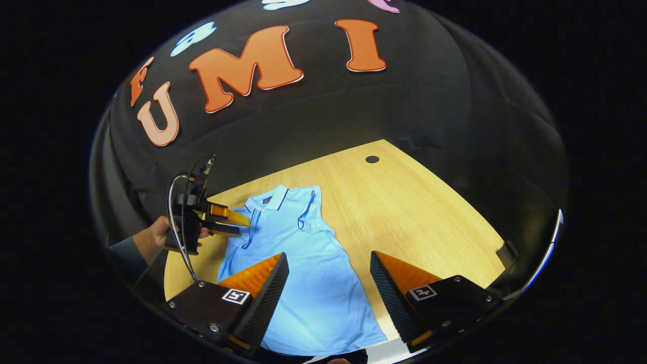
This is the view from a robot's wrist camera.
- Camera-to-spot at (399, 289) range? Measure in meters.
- around 0.074 meters
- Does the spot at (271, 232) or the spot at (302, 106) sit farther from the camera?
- the spot at (302, 106)
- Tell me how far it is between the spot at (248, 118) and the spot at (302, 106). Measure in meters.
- around 0.184 meters
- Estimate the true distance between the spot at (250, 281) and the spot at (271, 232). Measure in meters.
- around 0.325 meters
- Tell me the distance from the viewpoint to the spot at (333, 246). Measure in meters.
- around 0.333 meters
